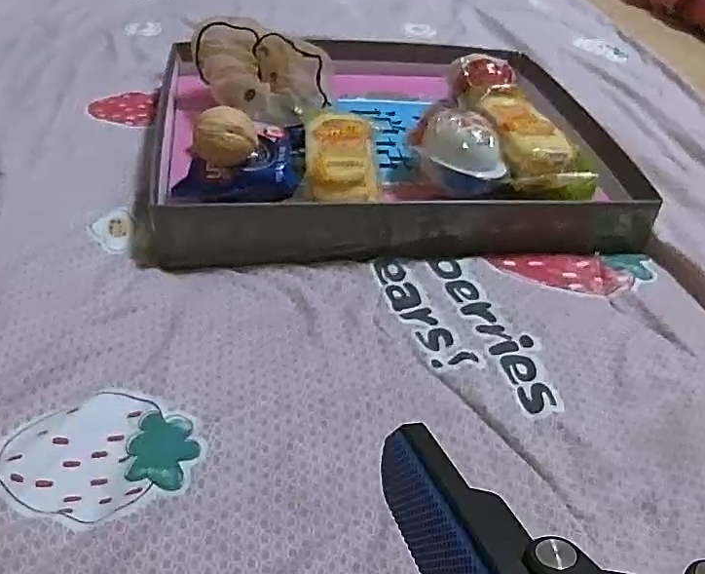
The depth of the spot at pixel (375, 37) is 54.0 cm.
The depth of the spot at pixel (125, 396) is 21.8 cm.
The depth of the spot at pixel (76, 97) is 40.9 cm.
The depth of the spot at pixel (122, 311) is 25.6 cm.
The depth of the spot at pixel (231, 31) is 39.8 cm.
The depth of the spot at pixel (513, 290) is 30.7 cm.
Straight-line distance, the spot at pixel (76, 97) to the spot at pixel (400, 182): 25.5 cm.
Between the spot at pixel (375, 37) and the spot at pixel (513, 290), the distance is 33.6 cm.
